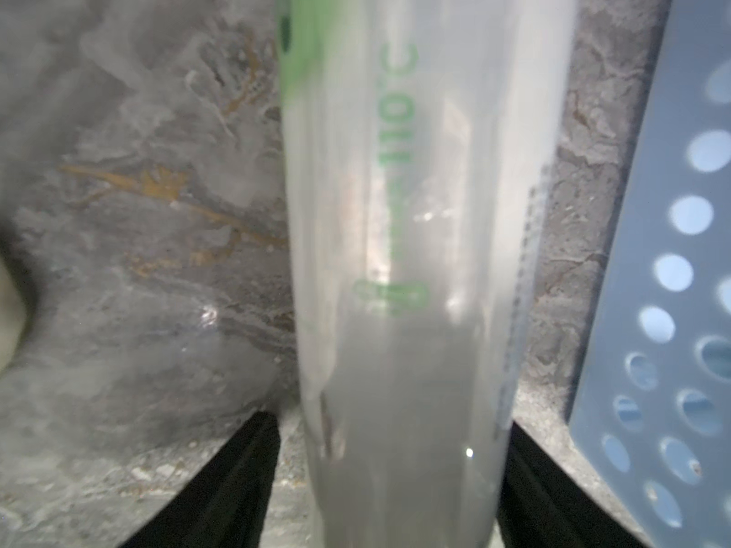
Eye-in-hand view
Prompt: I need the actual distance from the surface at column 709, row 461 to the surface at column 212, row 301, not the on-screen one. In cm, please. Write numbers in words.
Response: thirteen centimetres

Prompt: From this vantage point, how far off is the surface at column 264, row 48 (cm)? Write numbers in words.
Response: seven centimetres

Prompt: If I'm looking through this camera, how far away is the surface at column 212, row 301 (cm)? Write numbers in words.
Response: nine centimetres

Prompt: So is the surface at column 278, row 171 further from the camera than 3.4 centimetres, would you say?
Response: yes

